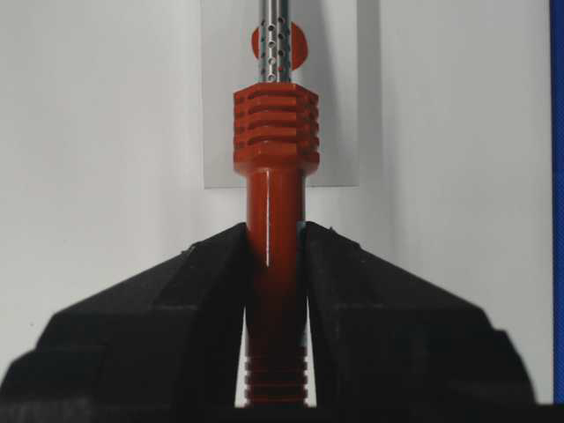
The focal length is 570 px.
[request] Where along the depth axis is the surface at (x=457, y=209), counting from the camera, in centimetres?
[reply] roughly 22.8 centimetres
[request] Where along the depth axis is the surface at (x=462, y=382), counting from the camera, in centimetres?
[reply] roughly 6.9 centimetres
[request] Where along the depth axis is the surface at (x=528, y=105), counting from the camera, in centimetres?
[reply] roughly 23.2 centimetres
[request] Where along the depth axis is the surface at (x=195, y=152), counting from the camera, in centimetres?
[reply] roughly 21.4 centimetres
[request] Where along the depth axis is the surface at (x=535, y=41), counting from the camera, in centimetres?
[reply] roughly 23.2 centimetres
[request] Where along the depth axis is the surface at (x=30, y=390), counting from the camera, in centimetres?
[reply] roughly 6.6 centimetres
